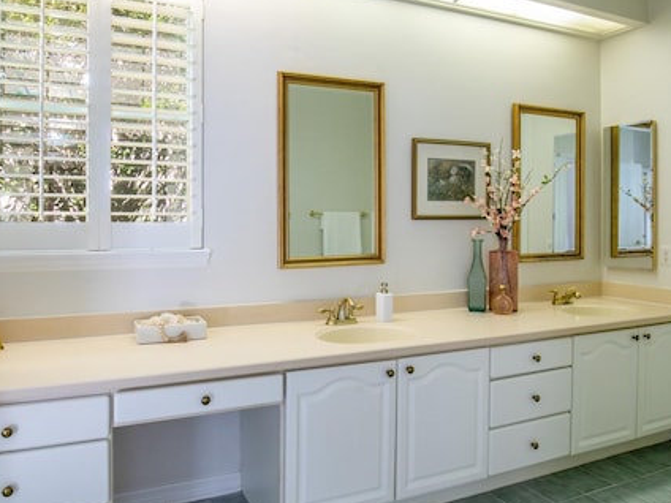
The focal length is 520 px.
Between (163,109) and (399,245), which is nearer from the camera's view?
(163,109)

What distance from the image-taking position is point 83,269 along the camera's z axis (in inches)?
82.5

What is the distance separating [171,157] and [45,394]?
1099 mm

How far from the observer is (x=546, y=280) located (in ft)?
10.9

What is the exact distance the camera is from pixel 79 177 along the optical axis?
2.07 meters

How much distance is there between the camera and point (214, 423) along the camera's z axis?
7.78 ft

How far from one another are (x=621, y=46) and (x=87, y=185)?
129 inches

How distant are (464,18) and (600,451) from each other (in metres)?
2.47

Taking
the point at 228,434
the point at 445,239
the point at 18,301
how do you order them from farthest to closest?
the point at 445,239, the point at 228,434, the point at 18,301

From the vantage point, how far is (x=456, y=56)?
2.94 metres

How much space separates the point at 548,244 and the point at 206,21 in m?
2.36

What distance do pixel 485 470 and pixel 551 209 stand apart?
1.69 m

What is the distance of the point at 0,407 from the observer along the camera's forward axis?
1.51m

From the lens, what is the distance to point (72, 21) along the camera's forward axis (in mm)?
2035

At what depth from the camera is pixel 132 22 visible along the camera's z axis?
83.9 inches

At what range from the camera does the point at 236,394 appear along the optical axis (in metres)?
1.82

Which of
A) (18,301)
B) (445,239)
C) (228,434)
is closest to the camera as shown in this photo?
(18,301)

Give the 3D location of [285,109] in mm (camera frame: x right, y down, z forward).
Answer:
(-238, -669, 2453)

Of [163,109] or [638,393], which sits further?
[638,393]

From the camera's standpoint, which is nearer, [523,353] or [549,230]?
[523,353]

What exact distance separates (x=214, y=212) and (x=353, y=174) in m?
0.75

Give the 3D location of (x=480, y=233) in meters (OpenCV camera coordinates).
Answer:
(0.79, -0.10, 2.90)

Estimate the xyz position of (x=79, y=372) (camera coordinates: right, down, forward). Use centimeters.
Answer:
(-83, 39, 167)
